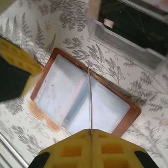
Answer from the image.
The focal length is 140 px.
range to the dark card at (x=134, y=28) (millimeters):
144
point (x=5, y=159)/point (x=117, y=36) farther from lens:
point (x=5, y=159)
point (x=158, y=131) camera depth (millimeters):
177
